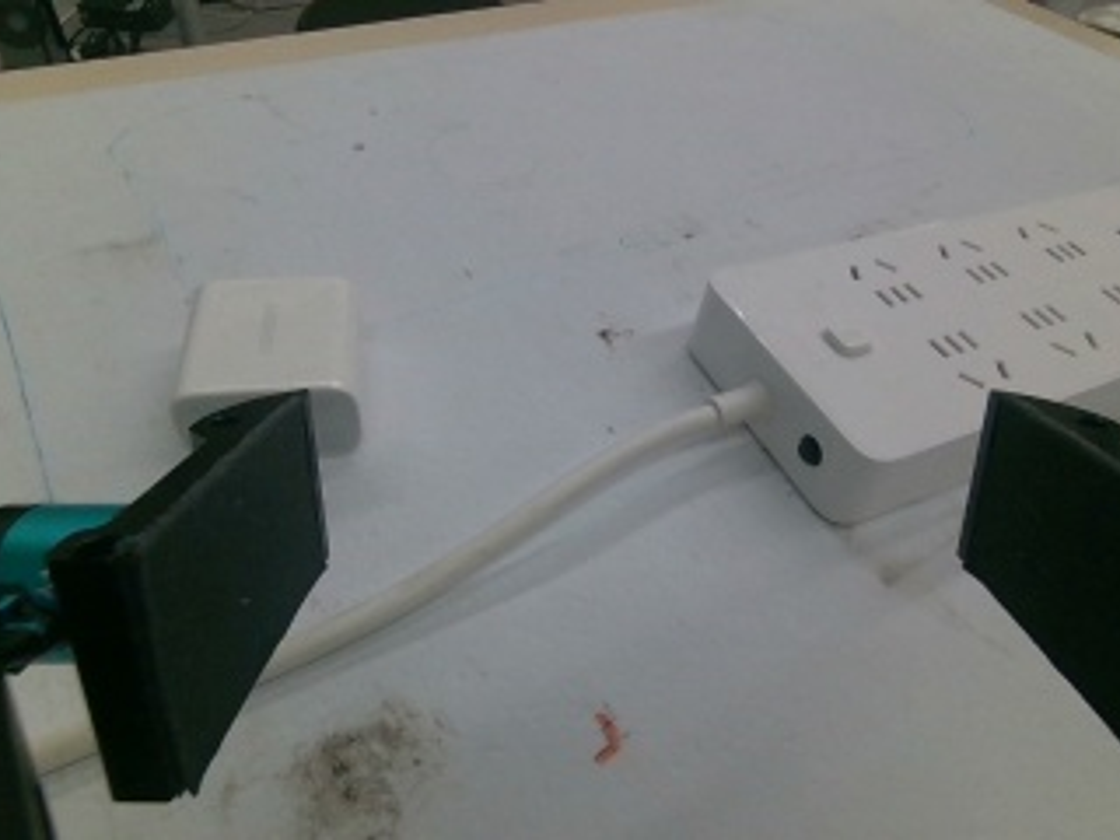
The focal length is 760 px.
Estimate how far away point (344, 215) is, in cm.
29.8
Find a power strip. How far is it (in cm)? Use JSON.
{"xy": [1065, 302], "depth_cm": 25.8}
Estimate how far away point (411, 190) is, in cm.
31.4
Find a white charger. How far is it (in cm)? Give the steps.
Location: (271, 327)
Edge pixels: (183, 365), (358, 365)
Span in the image = 358 - 183 = 175 px
Real span: about 4.5 cm
Depth = focal length * real span / span in the image = 760 * 4.5 / 175 = 19.5 cm
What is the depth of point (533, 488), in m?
0.217
